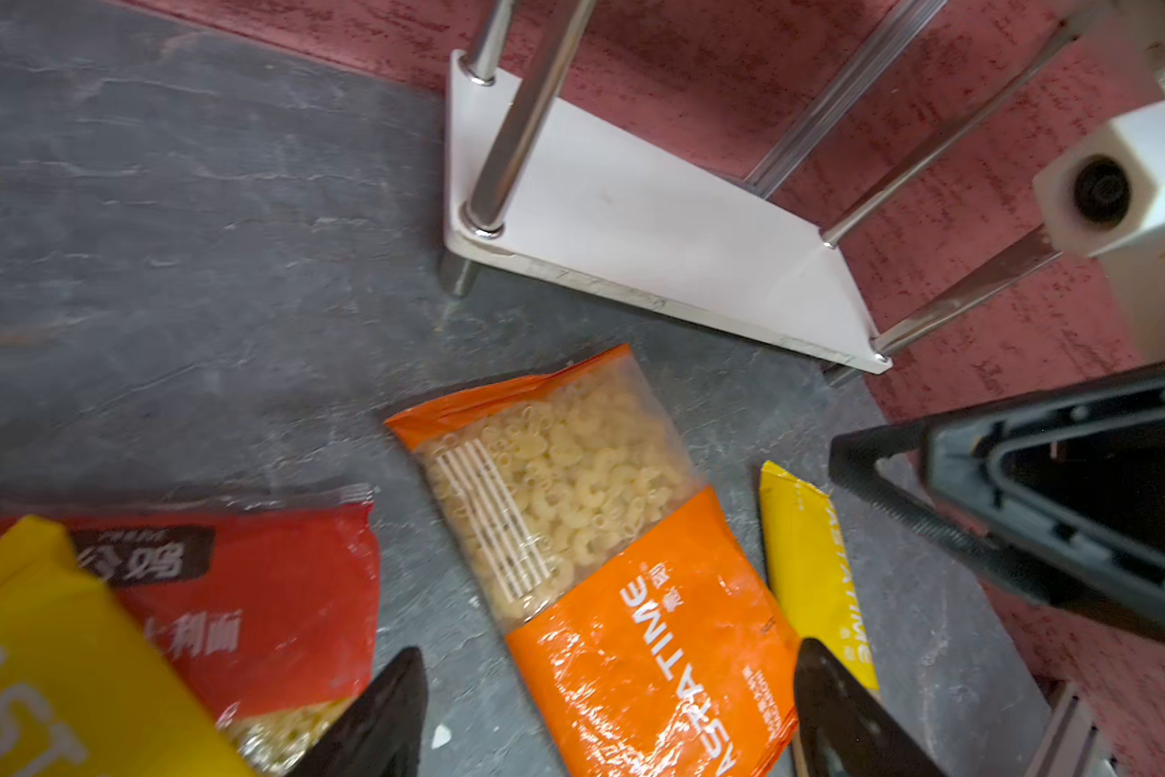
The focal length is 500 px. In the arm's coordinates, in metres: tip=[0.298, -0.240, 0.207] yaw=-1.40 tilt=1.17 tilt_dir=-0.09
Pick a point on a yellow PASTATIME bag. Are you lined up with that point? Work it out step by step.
Yellow PASTATIME bag: at (63, 733)
Where the gripper would land, going straight down: (390, 738)
Error right in the image ~ -0.101 m
Error up in the image ~ -0.004 m
Image right, in the arm's axes = (cos(yaw), sin(yaw)) = (cos(-1.40), sin(-1.40)) = (0.170, -0.985)
Image up, in the arm's axes = (-sin(yaw), cos(yaw)) = (0.985, 0.170)
Move = error right * image right + error up * image up = -0.101 * (0.170, -0.985) + (-0.004) * (0.985, 0.170) = (-0.021, 0.099) m
Target = tip + move = (0.298, -0.240) + (-0.021, 0.099) = (0.277, -0.141) m
Distance to move = sqrt((-0.021)**2 + 0.099**2) = 0.101 m
Lined up (within 0.02 m)? 0.101 >= 0.02, so no
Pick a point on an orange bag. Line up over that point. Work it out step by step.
Orange bag: at (652, 641)
Where the gripper would land, going straight down: (390, 738)
Error right in the image ~ 0.127 m
Error up in the image ~ 0.043 m
Image right, in the arm's axes = (cos(yaw), sin(yaw)) = (cos(-1.40), sin(-1.40)) = (0.170, -0.985)
Image up, in the arm's axes = (-sin(yaw), cos(yaw)) = (0.985, 0.170)
Move = error right * image right + error up * image up = 0.127 * (0.170, -0.985) + 0.043 * (0.985, 0.170) = (0.064, -0.118) m
Target = tip + move = (0.298, -0.240) + (0.064, -0.118) = (0.362, -0.358) m
Distance to move = sqrt(0.064**2 + (-0.118)**2) = 0.134 m
Already lined up (within 0.02 m)? 0.134 >= 0.02, so no
